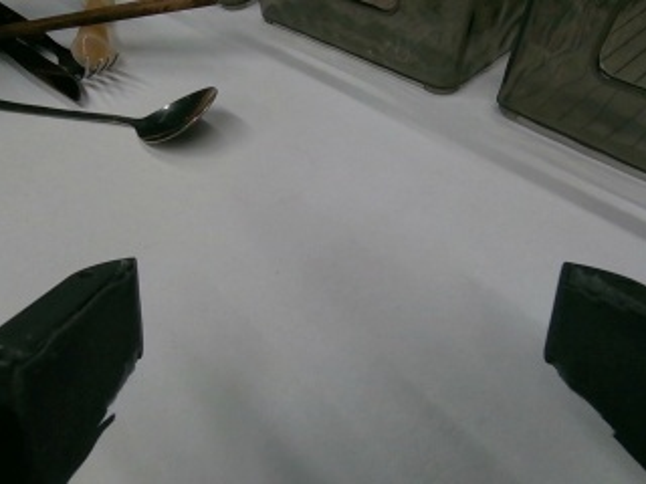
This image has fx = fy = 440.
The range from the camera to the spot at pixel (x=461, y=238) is 6.5 inches.
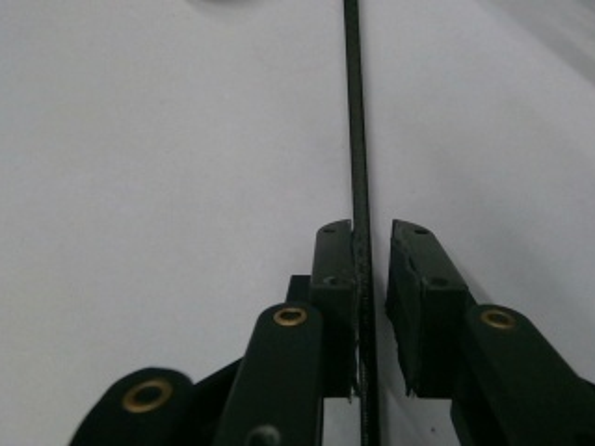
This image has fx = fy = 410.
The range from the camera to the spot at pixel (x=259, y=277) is 4.9 inches.
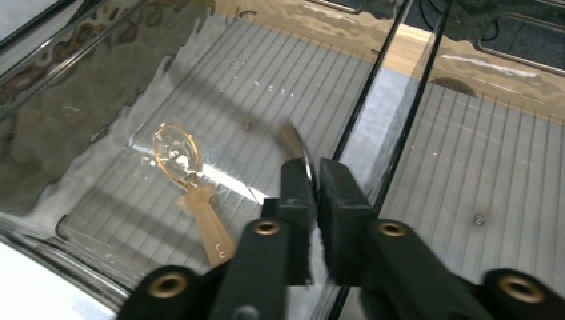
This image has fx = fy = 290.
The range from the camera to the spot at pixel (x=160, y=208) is 7.7 inches.
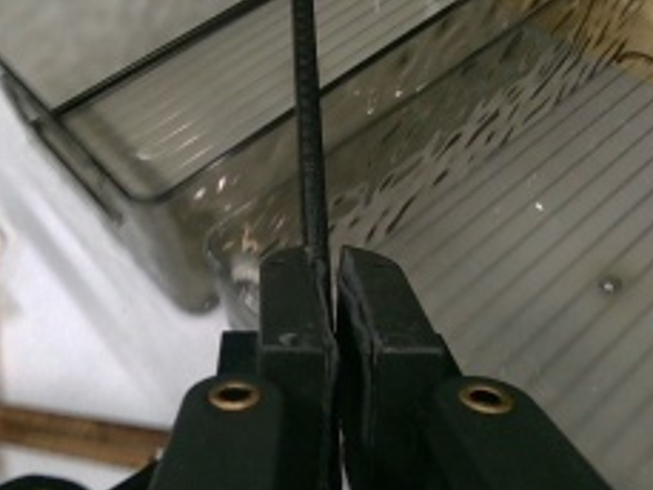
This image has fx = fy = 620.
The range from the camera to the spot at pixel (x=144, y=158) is 11.7 inches.
